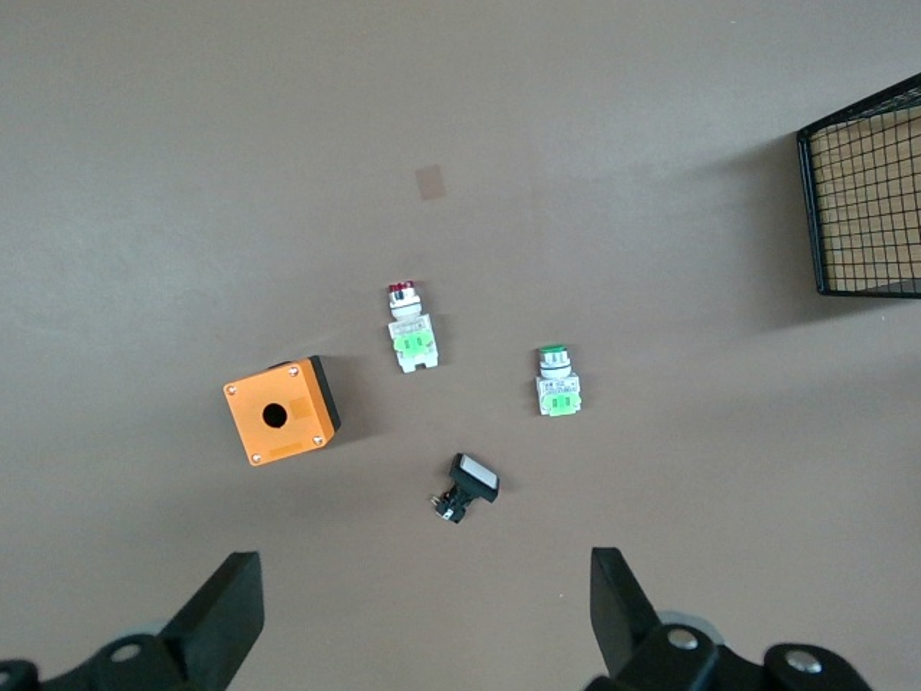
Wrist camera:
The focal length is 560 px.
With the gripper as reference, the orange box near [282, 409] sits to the left.
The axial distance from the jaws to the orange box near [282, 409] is 33 centimetres.
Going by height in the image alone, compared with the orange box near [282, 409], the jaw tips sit lower.
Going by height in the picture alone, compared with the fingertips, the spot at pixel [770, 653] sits lower.
